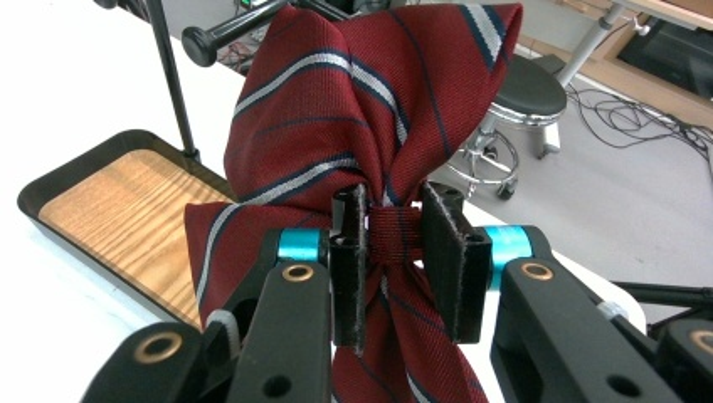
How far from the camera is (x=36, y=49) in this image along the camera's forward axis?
0.361 m

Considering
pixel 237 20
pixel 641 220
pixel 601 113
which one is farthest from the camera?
pixel 601 113

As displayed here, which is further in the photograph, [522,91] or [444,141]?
[522,91]

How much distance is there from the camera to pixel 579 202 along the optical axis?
1.397 meters

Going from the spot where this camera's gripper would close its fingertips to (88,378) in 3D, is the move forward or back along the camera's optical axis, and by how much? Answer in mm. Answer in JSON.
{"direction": "forward", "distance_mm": 95}

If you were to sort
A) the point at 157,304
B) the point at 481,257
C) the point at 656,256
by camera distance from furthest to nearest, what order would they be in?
the point at 656,256 > the point at 157,304 > the point at 481,257

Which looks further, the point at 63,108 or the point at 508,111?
the point at 508,111

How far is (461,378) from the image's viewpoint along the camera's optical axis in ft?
0.254

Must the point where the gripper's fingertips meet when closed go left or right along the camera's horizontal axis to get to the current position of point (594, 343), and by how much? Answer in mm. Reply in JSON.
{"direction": "right", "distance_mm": 24}

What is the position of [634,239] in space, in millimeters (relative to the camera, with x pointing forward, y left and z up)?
(1339, -1028, -142)

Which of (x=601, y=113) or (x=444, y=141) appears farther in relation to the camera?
(x=601, y=113)

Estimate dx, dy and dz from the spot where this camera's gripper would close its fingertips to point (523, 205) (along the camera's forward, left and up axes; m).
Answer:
(1.207, -0.597, -0.011)

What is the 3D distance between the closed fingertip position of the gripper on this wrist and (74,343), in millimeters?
220

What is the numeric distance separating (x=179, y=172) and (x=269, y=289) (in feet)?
0.891

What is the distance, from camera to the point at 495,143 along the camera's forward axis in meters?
1.413

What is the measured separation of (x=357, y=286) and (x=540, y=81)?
114.7cm

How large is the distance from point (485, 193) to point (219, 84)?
1106 millimetres

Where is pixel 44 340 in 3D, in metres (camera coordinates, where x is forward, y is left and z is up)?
(0.214, 0.184, -0.082)

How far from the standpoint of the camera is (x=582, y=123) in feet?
5.824

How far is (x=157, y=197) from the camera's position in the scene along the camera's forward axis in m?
0.279

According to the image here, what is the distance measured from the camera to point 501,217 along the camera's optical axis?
125.5cm

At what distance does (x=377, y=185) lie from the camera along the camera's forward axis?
91mm

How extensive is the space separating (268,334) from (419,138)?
0.055 m

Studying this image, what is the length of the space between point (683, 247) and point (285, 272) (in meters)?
1.815

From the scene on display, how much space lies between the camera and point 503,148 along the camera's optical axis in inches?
56.08

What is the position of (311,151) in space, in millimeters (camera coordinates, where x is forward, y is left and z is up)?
(93, 11, 12)

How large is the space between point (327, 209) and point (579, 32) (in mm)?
1816
